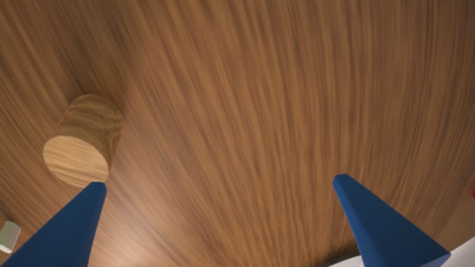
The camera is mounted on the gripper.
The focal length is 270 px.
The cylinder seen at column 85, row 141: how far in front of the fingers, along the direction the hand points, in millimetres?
Roughly 31 millimetres

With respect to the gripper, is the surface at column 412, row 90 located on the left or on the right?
Right

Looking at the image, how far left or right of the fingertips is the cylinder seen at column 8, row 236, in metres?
Left: 0.254 metres

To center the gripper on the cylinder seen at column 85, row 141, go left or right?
Left

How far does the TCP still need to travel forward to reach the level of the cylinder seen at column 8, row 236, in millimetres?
Roughly 61 millimetres

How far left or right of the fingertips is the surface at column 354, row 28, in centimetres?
Right: 9.2 centimetres

